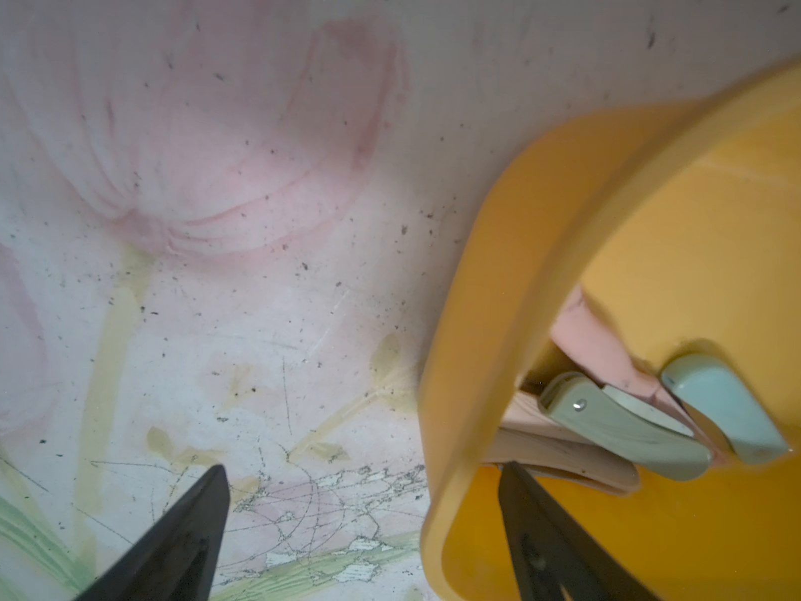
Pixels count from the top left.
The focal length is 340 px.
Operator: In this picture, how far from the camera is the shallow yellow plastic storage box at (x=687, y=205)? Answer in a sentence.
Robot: It's roughly 120 millimetres from the lens.
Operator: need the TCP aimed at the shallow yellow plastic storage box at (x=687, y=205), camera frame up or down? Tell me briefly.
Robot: Up from the camera's view.
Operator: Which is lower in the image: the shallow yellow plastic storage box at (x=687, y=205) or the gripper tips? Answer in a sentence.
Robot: The gripper tips are lower in the image.
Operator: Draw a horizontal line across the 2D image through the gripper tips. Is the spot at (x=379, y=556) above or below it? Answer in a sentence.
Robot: In the 2D image, the spot at (x=379, y=556) is below the gripper tips.
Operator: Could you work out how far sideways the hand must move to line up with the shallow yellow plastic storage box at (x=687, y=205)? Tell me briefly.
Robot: Maybe 115 millimetres right.
